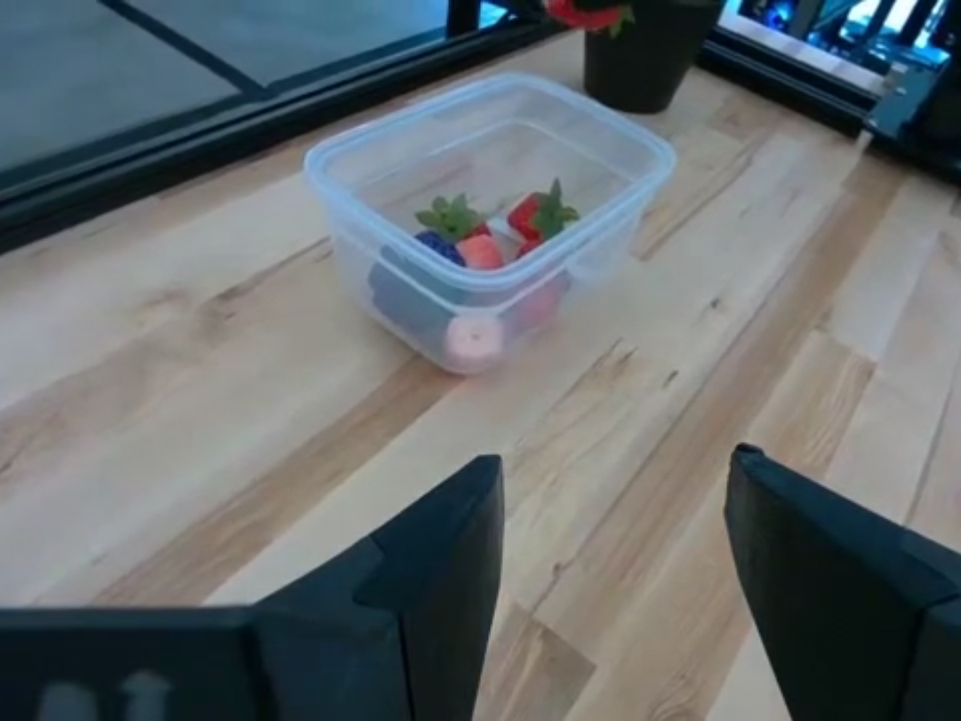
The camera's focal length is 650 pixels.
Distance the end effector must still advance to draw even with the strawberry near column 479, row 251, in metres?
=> The strawberry near column 479, row 251: 0.261 metres.
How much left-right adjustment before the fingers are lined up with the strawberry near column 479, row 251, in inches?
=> Probably 2.0 inches to the left.
